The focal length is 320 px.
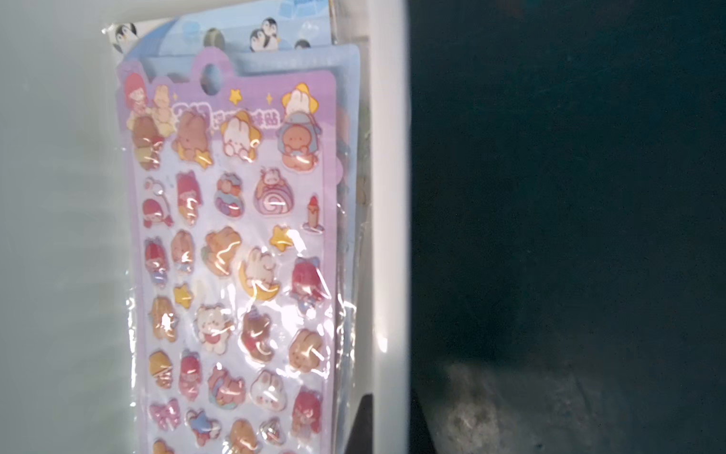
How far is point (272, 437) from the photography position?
0.12 metres

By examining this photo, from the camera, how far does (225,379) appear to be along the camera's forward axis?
12.6 centimetres

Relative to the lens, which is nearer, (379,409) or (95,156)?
(379,409)

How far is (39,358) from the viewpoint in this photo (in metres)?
0.13

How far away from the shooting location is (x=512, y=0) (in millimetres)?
140

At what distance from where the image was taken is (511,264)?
13.8 centimetres

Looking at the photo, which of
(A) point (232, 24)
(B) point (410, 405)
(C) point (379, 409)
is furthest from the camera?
(A) point (232, 24)

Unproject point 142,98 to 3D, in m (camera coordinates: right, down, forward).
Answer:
(-0.081, -0.044, 0.123)

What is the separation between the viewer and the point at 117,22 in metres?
0.12

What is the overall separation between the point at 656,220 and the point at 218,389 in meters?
0.18

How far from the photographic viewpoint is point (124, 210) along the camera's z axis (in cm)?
13.9

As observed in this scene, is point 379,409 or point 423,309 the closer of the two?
point 379,409

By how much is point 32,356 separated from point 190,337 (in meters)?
0.06

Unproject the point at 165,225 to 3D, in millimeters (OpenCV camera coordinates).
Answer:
(-75, 0, 125)

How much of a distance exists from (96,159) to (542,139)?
185 millimetres

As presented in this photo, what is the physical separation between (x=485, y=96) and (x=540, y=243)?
0.212ft

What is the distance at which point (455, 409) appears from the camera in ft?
0.47

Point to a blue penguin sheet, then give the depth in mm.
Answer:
(263, 26), 110 mm
